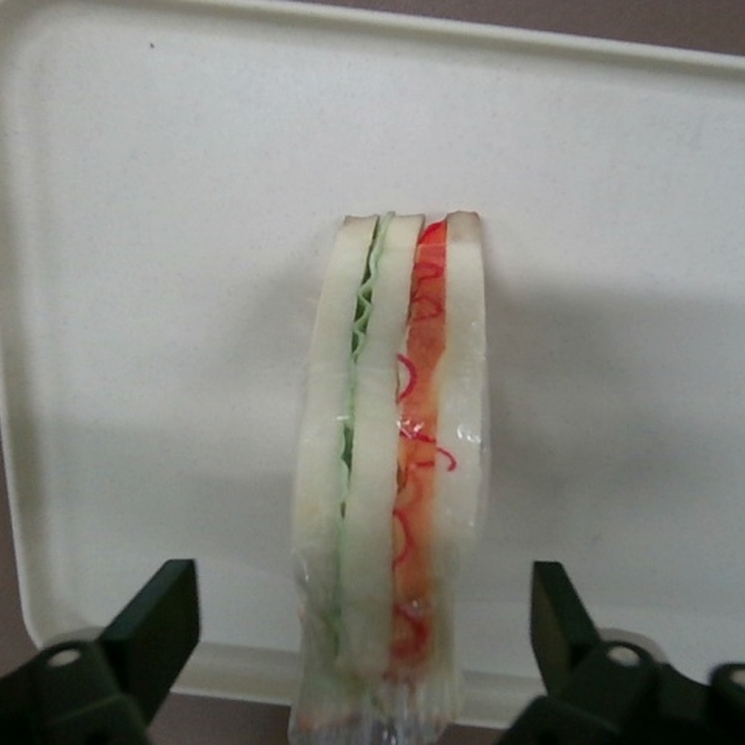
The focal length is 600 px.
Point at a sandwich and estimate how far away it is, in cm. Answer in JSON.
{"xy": [391, 483], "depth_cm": 15.5}
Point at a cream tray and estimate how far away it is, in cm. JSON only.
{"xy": [720, 311], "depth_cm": 21.0}
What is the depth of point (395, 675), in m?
0.14
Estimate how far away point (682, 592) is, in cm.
24.7
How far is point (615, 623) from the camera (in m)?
0.25
